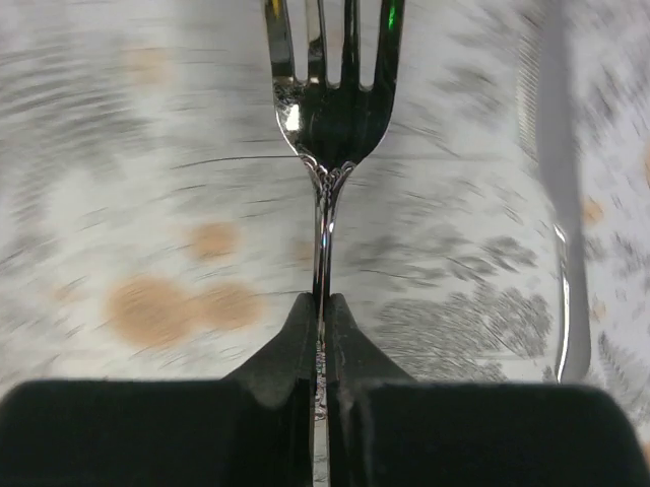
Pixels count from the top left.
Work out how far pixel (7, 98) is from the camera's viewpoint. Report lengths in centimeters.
17.8 cm
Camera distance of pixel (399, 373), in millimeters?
84 mm
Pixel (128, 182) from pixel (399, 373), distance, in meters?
0.162 m
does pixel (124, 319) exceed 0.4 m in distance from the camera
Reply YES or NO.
NO
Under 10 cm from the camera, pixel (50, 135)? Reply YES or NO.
NO
